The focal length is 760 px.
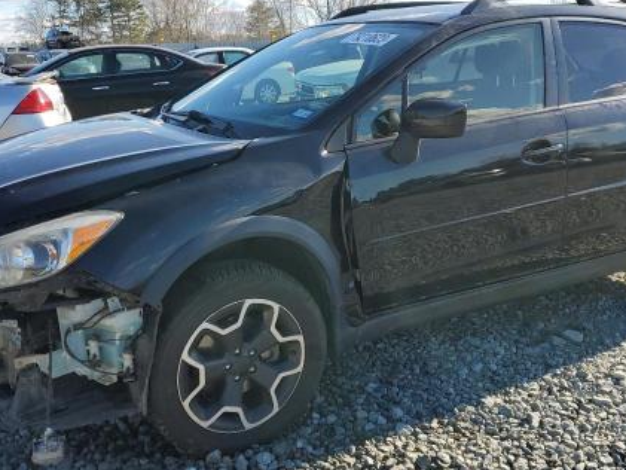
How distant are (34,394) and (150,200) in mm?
816

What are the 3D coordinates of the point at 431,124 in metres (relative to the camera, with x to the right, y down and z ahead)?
(0.50, -0.46, 3.15)

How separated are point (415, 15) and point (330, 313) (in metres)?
1.62

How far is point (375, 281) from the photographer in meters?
3.31

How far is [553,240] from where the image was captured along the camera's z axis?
12.5ft

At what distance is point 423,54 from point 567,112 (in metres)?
0.89

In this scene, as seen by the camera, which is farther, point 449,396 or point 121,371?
point 449,396

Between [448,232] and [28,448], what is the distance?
2012mm

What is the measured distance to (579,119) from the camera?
3.81 m

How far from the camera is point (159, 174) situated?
2.89 meters

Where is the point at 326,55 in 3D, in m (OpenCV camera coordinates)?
(0.07, -0.90, 3.78)

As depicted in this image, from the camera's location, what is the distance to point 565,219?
383 centimetres

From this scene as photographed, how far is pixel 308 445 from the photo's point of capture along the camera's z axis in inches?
124

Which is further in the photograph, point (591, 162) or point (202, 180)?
point (591, 162)

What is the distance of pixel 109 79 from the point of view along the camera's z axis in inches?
435

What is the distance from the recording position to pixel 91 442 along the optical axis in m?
3.17

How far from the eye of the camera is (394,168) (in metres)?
3.26

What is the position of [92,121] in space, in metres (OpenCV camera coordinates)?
(-1.16, -0.60, 4.02)

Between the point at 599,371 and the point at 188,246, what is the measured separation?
2.20 m

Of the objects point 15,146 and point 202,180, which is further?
point 15,146

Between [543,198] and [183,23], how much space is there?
75745 millimetres
